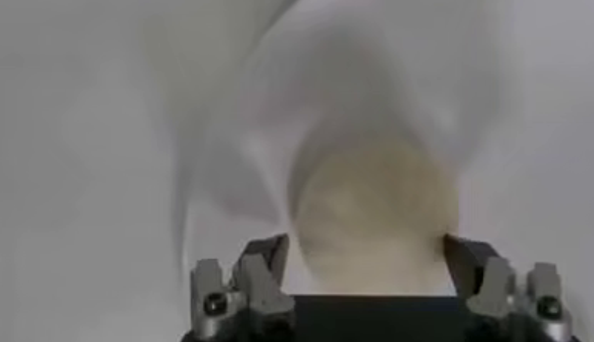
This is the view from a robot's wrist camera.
nearer to lens (point 151,224 / point 331,311) ... Point 331,311.
Euclidean distance point 88,276 to point 99,160 ... 5 centimeters.
the plate seen at 582,74 camera depth ... 26 centimeters.
